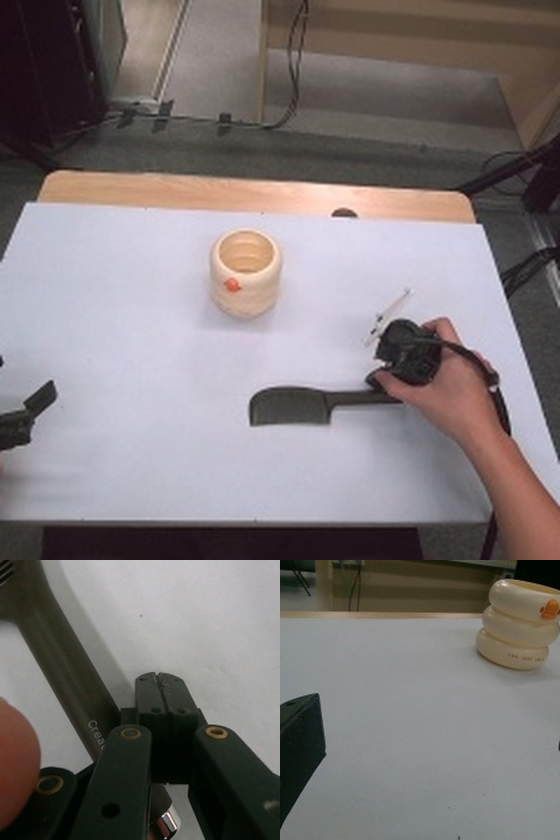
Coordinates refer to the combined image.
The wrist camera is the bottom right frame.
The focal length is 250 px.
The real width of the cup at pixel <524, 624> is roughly 10 cm.
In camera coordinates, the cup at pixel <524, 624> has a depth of 31 cm.
